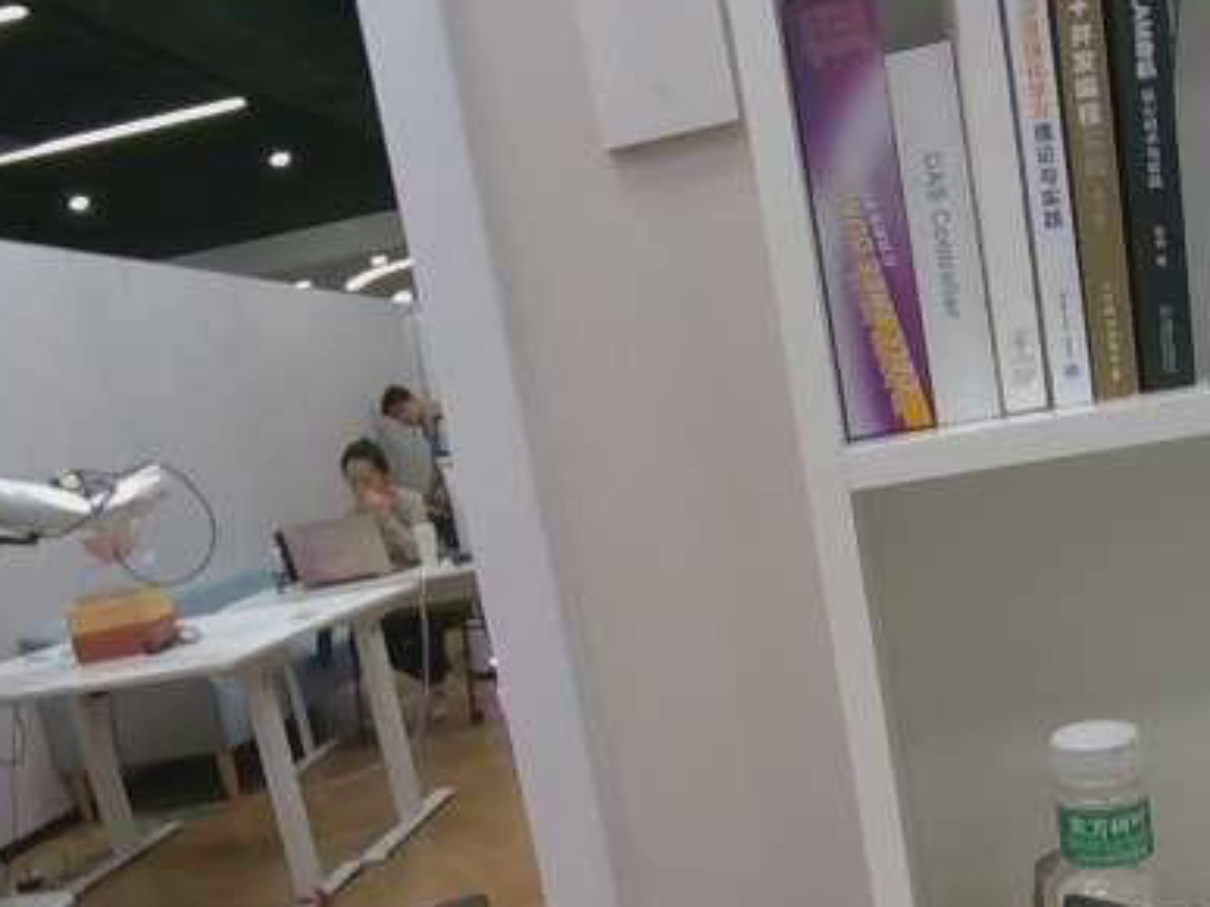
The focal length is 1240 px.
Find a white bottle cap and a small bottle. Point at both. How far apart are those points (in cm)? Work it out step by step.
White bottle cap: at (1095, 752), depth ≈ 53.4 cm
Small bottle: at (1102, 855), depth ≈ 54.1 cm
Gap across the image ≈ 4.6 cm
Depth gap = 54.1 - 53.4 = 0.7 cm
Straight-line distance = √(gap across the image² + depth gap²) = √(4.6² + 0.7²) = 4.7 cm
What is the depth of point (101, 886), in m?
3.65
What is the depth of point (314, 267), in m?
5.85
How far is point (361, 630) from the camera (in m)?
3.55
